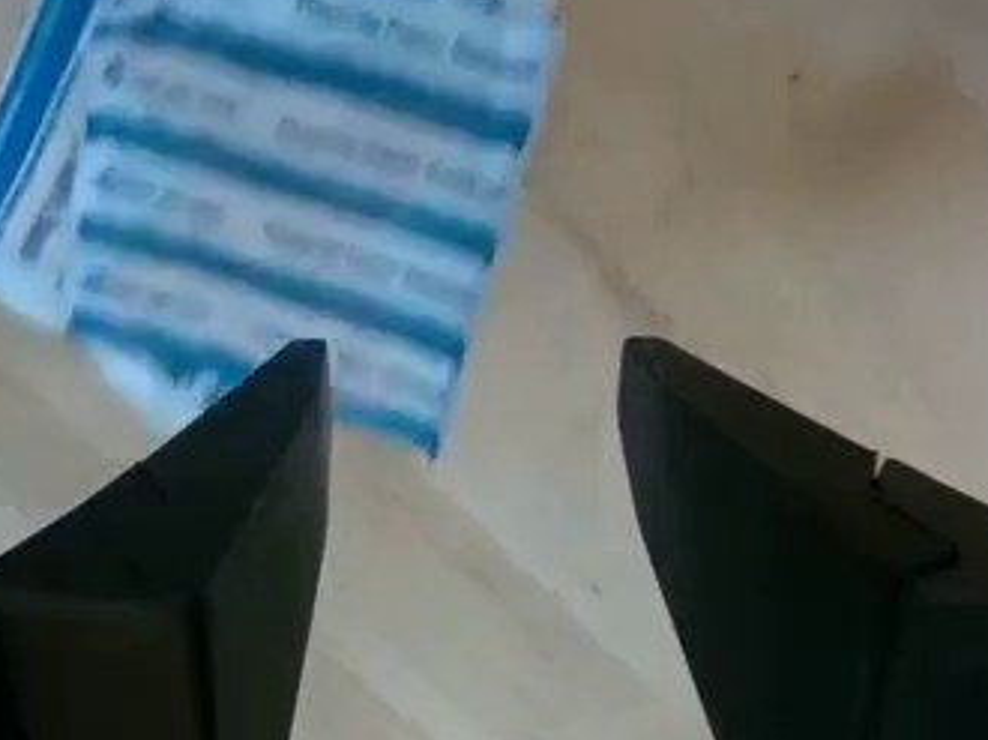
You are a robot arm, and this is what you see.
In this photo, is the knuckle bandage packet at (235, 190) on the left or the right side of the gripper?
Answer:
Left.
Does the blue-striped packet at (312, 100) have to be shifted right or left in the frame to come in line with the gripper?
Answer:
Right.
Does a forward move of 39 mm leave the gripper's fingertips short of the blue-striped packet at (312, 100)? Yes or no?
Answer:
No.
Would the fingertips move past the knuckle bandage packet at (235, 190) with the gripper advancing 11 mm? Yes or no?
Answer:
No.
